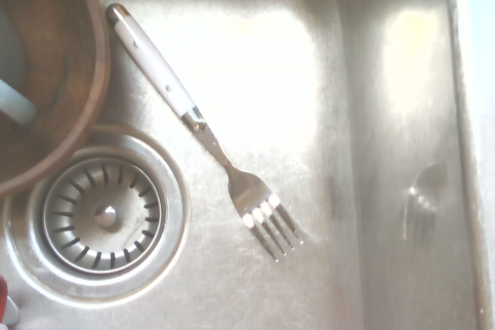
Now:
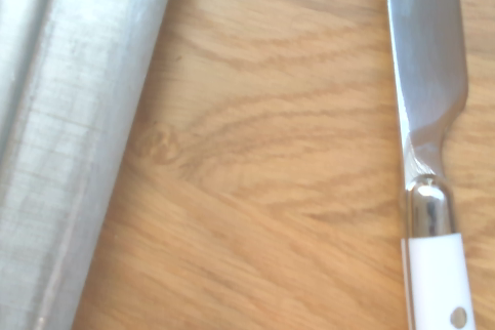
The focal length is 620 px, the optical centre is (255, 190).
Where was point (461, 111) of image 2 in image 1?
out of view
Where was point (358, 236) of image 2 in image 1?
out of view
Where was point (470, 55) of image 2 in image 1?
out of view
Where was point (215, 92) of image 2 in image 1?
out of view
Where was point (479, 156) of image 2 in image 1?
out of view
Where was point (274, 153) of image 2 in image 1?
out of view
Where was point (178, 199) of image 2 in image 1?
out of view
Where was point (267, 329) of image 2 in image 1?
out of view
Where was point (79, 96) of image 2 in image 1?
out of view
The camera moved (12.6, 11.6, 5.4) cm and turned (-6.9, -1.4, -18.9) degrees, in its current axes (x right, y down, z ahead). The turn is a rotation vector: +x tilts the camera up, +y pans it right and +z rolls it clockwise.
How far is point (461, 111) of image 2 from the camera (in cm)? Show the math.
Same point in image 1: out of view, so can't triangulate
Depth ~ 15.7 cm
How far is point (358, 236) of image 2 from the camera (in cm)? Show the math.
Same point in image 1: out of view, so can't triangulate
Depth ~ 15.8 cm
